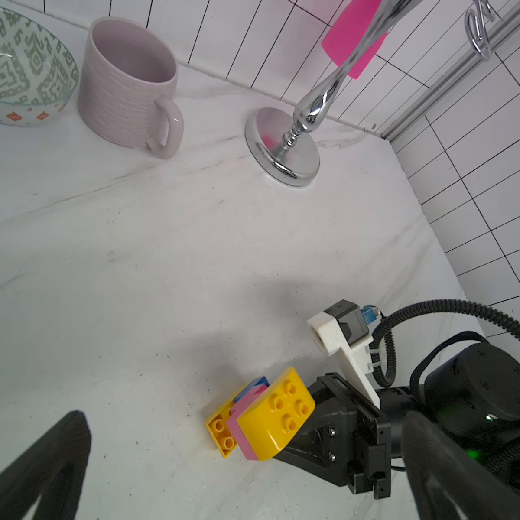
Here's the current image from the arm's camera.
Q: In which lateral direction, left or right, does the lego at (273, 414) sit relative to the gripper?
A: right
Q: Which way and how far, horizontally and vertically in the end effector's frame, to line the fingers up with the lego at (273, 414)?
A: 0.7 in right, then 4.0 in down
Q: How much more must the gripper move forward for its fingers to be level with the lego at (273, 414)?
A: about 3.2 in
